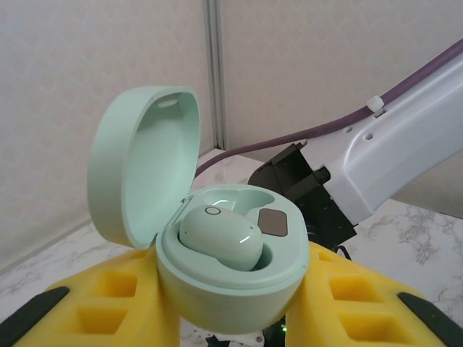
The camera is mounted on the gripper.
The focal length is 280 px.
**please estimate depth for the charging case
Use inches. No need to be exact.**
3

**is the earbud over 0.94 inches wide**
no

